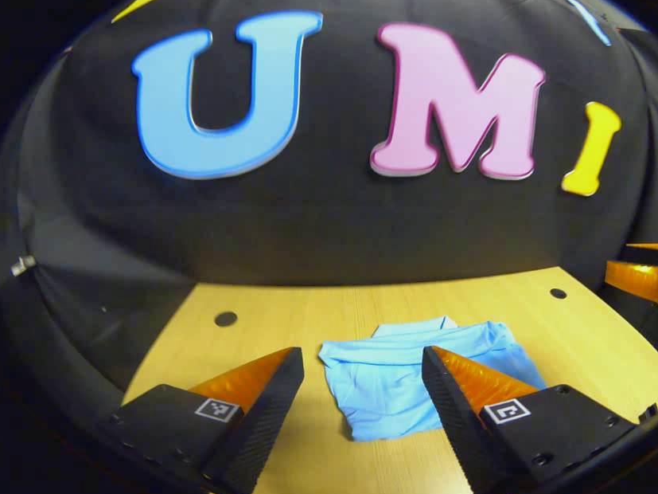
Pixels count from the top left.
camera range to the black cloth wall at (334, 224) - 18.3 inches
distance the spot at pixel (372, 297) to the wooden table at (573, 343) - 19.2 inches
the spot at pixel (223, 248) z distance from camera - 20.2 inches
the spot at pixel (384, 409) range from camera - 11.4 inches
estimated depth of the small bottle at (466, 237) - No small bottle in this image
